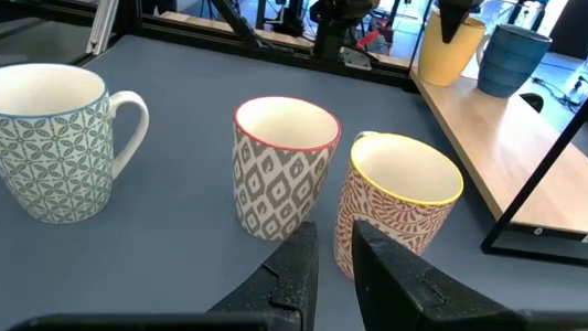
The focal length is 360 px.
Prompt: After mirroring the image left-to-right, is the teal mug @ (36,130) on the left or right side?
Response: Right.

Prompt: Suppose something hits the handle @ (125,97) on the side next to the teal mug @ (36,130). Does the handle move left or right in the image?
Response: Right.

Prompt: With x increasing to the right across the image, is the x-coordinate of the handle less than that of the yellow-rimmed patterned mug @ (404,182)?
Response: Yes.

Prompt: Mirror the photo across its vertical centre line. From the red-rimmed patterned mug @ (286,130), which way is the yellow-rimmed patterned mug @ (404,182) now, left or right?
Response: Left.

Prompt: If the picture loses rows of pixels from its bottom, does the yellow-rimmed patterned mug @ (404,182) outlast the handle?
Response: No.

